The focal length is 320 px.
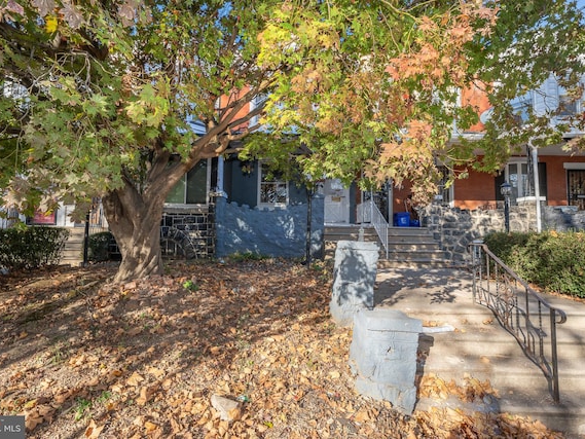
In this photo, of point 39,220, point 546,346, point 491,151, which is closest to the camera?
point 546,346

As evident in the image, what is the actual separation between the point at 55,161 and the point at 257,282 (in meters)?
4.22

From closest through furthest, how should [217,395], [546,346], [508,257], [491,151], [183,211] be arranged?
[217,395] → [546,346] → [491,151] → [508,257] → [183,211]

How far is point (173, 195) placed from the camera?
11.2 metres

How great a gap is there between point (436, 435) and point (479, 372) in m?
1.19

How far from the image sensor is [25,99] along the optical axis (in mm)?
4574

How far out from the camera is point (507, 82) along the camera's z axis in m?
5.47

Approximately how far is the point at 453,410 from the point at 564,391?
1502 millimetres

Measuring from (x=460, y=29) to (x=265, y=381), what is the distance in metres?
4.16

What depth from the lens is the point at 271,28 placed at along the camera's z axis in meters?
3.56

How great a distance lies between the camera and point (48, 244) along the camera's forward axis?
7.51m

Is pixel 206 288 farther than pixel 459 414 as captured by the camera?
Yes

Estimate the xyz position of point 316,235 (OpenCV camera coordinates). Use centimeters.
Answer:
(69, 49, 952)

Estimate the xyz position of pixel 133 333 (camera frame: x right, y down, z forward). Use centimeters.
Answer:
(-220, 157, 436)

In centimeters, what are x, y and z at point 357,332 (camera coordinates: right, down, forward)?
(76, 134, 383)

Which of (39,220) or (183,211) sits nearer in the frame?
(183,211)

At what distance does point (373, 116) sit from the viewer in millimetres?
4259

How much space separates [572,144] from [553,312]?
2.95 m

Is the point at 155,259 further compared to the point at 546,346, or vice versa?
the point at 155,259

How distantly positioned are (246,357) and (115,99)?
358 cm

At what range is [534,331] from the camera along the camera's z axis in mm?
4713

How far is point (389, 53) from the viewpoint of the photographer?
4.17 m

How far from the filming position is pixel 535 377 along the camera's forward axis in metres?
3.91
